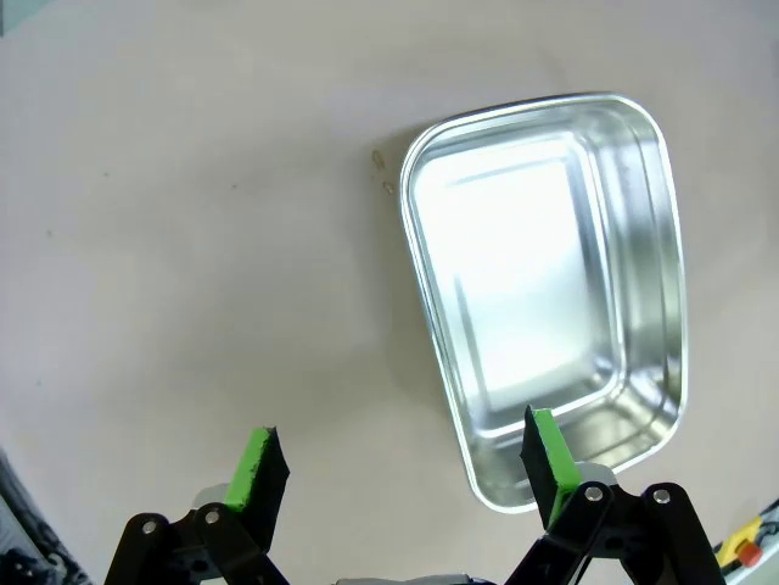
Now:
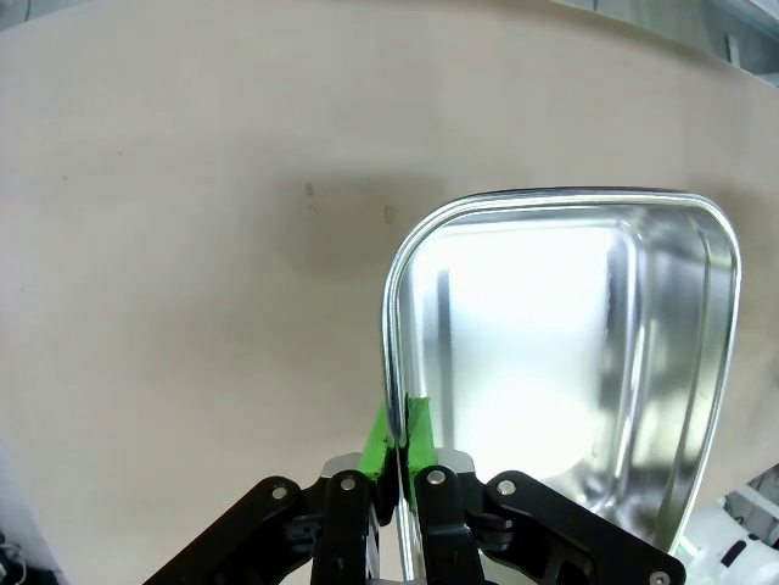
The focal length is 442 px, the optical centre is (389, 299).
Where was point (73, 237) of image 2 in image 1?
[81, 303]
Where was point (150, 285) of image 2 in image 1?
[195, 342]
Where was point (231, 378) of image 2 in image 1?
[334, 435]
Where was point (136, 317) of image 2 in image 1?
[189, 386]
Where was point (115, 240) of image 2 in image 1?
[133, 294]
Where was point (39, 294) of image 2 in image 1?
[61, 384]
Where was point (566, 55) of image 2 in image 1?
out of view
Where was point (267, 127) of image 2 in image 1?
[300, 89]
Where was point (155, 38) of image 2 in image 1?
[119, 22]
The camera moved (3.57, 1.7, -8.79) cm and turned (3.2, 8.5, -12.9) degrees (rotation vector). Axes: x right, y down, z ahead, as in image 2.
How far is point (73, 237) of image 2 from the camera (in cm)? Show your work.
In image 1: (81, 303)
Lens distortion: too large to triangulate
Depth by eye ≈ 26.7 cm
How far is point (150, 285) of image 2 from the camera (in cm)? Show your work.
In image 1: (195, 342)
Lens distortion: too large to triangulate
Depth by eye ≈ 28.8 cm
